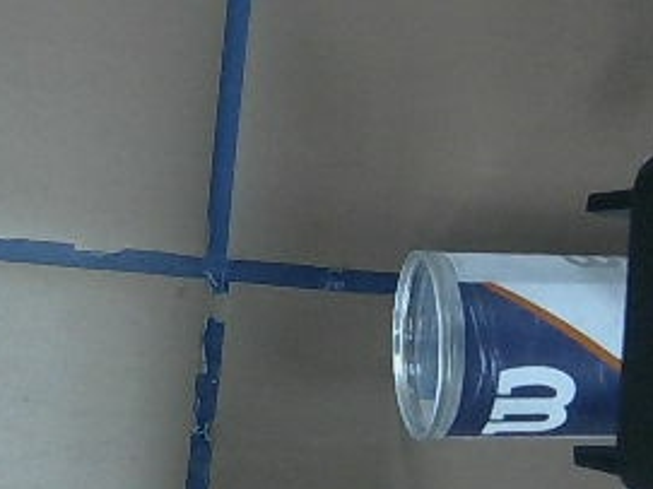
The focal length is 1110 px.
Operator: what depth is pixel (367, 189) at
I need it in mm.
Robot: 493 mm
Operator: Estimate depth: pixel (374, 254). I need it in mm.
Robot: 496 mm
Operator: Find the depth of pixel (27, 410). I need it in mm.
Robot: 475 mm
Operator: What depth would a depth sensor at the camera report for pixel (119, 54) (mm)?
Robot: 471 mm
Operator: Distance of pixel (119, 54) relative to pixel (316, 112) (mm)?
Robot: 89 mm
Operator: For this image, determine the depth of pixel (499, 321). I need it in mm.
Robot: 432 mm
Operator: For this image, determine the depth of pixel (39, 102). I need it in mm.
Robot: 467 mm
Operator: Say the depth of pixel (316, 112). I need it in mm.
Robot: 487 mm
